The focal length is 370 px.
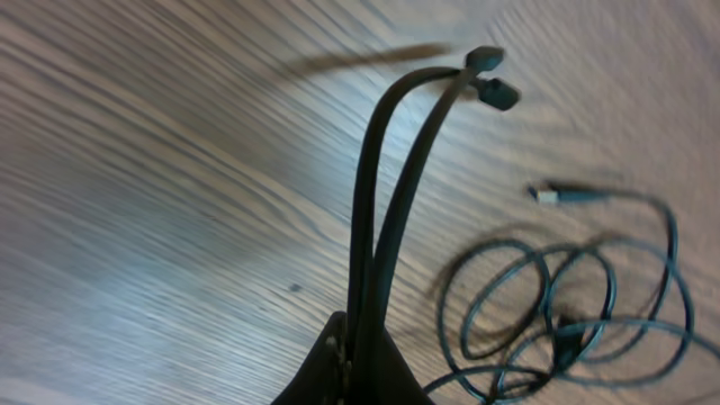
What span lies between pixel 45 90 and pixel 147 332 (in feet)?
0.420

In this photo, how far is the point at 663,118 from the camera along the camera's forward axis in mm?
228

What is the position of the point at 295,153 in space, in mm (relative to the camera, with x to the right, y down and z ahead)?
(-34, -26, 188)

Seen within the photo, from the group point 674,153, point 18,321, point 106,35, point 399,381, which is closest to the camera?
point 399,381

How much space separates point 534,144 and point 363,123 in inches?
4.10

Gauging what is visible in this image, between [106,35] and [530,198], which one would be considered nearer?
[106,35]

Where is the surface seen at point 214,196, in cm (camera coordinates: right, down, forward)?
(-7.5, -0.4, 18.5)

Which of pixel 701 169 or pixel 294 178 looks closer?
pixel 294 178

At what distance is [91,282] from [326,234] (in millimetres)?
122

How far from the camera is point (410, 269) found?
22.1cm

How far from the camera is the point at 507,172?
8.50 inches

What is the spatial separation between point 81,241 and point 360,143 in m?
0.147

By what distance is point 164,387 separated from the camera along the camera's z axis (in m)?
0.209

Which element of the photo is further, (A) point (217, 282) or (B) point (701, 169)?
(B) point (701, 169)

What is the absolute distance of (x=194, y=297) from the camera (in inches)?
7.79

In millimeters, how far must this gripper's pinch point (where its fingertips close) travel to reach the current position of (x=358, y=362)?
25

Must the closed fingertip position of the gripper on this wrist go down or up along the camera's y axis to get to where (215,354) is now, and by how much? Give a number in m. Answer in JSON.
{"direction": "down", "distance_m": 0.054}

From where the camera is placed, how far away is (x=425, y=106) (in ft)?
0.635

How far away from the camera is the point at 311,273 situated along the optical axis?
0.208 meters

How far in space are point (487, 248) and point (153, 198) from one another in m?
0.190

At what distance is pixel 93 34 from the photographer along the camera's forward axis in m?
0.156

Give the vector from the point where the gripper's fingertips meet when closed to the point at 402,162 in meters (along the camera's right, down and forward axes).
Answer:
(0.023, -0.056, 0.101)

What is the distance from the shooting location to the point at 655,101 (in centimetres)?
22.4

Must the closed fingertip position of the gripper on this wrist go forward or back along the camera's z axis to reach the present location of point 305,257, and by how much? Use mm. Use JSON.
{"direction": "forward", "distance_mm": 109}

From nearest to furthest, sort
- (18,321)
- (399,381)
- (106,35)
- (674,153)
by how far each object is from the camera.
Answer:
(399,381) < (106,35) < (18,321) < (674,153)

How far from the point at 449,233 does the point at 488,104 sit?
7.7 cm

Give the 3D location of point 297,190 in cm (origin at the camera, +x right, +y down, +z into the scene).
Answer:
(-3.3, -0.7, 19.3)
